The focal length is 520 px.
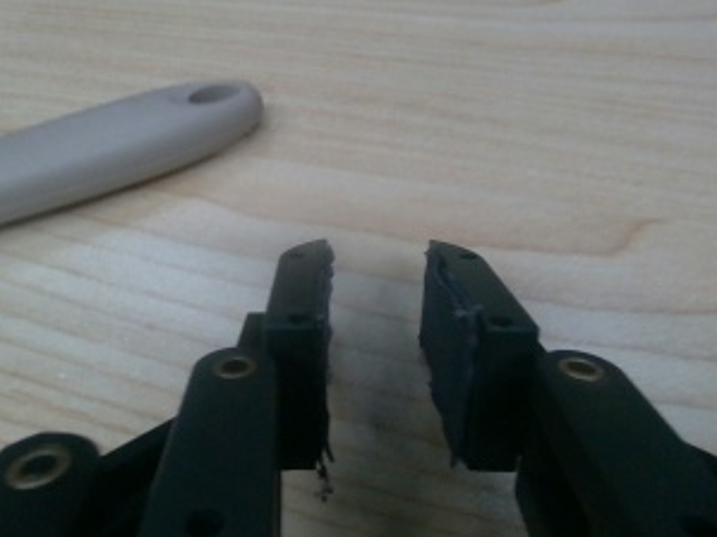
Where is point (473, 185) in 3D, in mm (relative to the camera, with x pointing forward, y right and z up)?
(137, 30, 21)

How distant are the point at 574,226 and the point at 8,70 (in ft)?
0.58

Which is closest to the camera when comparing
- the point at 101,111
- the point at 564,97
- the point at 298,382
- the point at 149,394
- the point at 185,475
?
the point at 185,475

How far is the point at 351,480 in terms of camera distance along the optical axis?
10.0 centimetres

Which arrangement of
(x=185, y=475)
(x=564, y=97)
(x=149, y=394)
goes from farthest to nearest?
(x=564, y=97) > (x=149, y=394) > (x=185, y=475)

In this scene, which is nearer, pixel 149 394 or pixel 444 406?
pixel 444 406

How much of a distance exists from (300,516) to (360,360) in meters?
0.03

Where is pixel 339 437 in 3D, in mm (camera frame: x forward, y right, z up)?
(104, -4, -34)

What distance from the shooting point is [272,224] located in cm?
13.0

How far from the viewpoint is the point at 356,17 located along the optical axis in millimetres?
173

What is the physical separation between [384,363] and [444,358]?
30mm

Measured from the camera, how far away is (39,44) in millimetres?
166

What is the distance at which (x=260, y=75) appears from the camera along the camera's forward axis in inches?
6.25

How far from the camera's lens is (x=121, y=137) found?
4.98 inches

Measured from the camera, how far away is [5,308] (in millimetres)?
117

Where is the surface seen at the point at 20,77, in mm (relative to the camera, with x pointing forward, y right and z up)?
(158, -108, 61)

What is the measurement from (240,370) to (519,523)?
0.200 feet

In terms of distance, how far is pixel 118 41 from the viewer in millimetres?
167

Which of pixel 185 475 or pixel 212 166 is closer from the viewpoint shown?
pixel 185 475

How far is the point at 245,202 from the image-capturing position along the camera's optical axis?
133mm

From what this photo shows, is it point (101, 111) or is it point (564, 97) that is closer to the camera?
point (101, 111)

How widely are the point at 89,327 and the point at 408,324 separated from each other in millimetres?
72

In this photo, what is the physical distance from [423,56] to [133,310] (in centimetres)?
11.4
